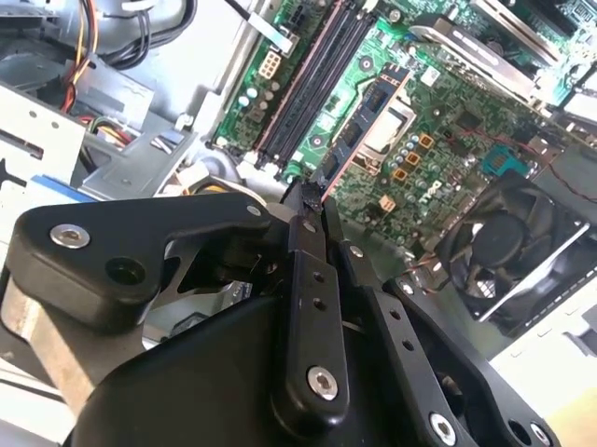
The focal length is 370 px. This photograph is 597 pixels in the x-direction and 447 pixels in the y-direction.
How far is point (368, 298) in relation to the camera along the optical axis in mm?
96

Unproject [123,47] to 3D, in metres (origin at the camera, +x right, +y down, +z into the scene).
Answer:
(-0.146, -0.148, 0.306)

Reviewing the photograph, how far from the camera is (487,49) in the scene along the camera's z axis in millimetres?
233

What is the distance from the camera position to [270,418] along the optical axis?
0.199 ft

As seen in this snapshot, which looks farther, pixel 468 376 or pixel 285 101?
pixel 285 101

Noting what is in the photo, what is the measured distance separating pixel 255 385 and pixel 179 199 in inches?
2.13

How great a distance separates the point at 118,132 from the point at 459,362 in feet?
1.071

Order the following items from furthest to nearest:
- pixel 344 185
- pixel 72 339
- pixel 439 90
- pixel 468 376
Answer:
pixel 344 185 > pixel 439 90 > pixel 468 376 > pixel 72 339

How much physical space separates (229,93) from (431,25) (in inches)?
6.67

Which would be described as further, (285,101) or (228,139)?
(228,139)

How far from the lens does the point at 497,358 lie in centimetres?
24.7

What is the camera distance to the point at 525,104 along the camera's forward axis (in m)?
0.248

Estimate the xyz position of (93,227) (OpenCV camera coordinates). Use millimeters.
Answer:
(-42, 1, 75)

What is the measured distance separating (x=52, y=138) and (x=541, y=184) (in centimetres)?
33.1

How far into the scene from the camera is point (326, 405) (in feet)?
0.195

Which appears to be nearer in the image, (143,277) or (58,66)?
(143,277)

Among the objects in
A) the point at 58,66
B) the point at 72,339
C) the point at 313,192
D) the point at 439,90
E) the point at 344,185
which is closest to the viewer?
the point at 72,339

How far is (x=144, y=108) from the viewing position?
0.274m

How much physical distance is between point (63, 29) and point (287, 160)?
8.04 inches

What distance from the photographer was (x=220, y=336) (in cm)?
7.1

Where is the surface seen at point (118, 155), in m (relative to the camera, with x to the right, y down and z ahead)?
(-0.117, -0.044, 0.240)

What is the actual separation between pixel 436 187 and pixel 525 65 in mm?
123

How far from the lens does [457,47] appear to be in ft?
0.756
